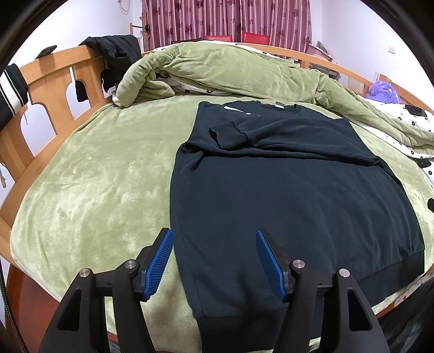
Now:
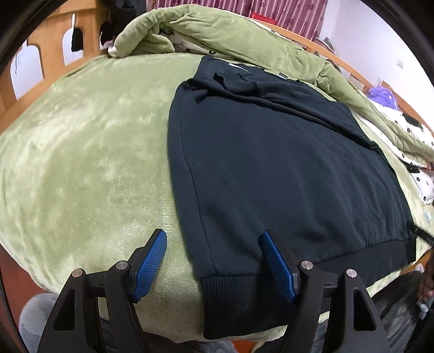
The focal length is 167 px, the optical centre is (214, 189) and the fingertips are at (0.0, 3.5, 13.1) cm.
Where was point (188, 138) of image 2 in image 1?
[186, 215]
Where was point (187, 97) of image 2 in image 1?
[184, 166]
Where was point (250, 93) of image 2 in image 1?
[242, 144]
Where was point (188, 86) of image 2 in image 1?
[186, 149]
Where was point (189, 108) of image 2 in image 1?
[186, 179]
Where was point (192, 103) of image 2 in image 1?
[188, 173]
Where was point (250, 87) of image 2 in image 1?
[241, 139]
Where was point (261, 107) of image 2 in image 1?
[254, 158]
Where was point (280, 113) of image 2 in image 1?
[272, 160]
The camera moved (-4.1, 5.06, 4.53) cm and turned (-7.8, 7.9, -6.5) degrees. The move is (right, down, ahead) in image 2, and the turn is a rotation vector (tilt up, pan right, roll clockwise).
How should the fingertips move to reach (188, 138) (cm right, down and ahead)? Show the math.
Same point in image 1: (186, 215)
Lens distortion: small
With the camera's turn undone = (186, 215) rotated by (7.8, -7.9, 6.5) degrees = (160, 188)
Shift in y = 188 - 138 = 50 px
Pixels from centre = 188 - 189 = -1 px
Depth = (focal length * move down - pixels from centre * move ahead) / shift = (167 * 5.06 - (-1) * 4.53) / 50 = (845.02 - (-4.53)) / 50 = 849.55 / 50 = 17.0 cm
Right of the camera = (x - centre x) * depth / focal length = (188 - 214) * 17.0 / 167 = -2.6 cm
Down from the camera = (y - centre y) * depth / focal length = (138 - 189) * 17.0 / 167 = -5.2 cm
Offset = (right, down, depth) - fingertips = (-2.6, -5.2, 17.0) - (0.0, 3.5, 13.1) = (-2.6, -8.7, 3.9) cm
Would closing now pinch that exact spot? no
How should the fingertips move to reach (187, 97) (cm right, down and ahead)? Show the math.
Same point in image 1: (184, 166)
Lens distortion: too large to triangulate
Depth ~ 21.6 cm
Right of the camera ~ -3.9 cm
Down from the camera ~ -13.3 cm
Offset = (right, down, depth) - fingertips = (-3.9, -13.3, 21.6) - (0.0, 3.5, 13.1) = (-3.9, -16.8, 8.5) cm
Would closing now pinch that exact spot? no
